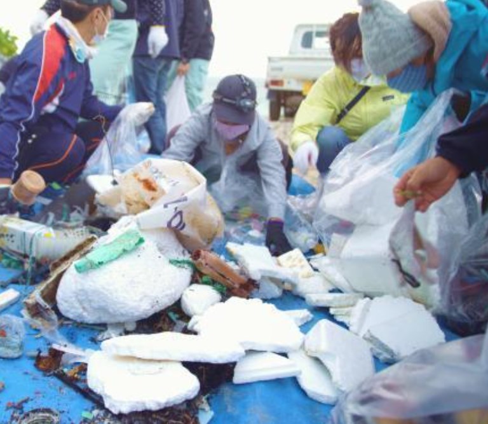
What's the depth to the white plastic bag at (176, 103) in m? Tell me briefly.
4.3 meters.
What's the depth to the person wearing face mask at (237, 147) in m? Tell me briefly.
3.0 meters.
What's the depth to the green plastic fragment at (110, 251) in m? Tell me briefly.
2.2 meters.
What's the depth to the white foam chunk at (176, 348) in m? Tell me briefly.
2.0 meters.
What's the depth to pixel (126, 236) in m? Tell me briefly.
2.3 meters.
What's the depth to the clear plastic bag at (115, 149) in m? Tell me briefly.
3.1 meters.
